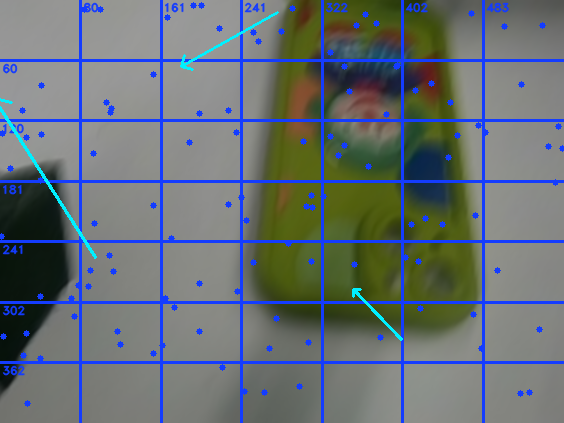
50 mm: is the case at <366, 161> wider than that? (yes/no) Yes.
